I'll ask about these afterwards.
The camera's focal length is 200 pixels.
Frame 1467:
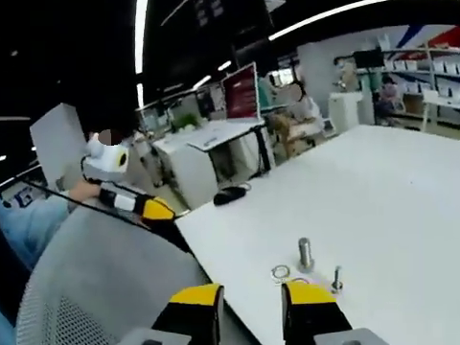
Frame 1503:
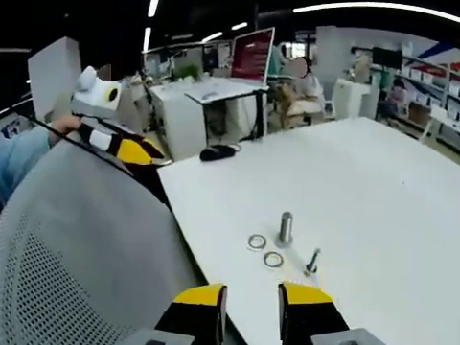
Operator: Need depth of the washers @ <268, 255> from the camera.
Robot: 320 mm.
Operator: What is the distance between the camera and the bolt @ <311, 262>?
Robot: 275 mm.
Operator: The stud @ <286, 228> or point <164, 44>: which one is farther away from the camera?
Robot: Point <164, 44>.
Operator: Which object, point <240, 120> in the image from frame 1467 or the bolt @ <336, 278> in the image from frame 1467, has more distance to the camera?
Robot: Point <240, 120> in the image from frame 1467.
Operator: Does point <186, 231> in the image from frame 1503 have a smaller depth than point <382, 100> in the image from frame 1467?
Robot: Yes.
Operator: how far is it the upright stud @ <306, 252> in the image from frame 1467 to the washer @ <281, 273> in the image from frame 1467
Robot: 70 mm.
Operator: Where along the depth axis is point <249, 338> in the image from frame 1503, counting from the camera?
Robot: 201 mm.
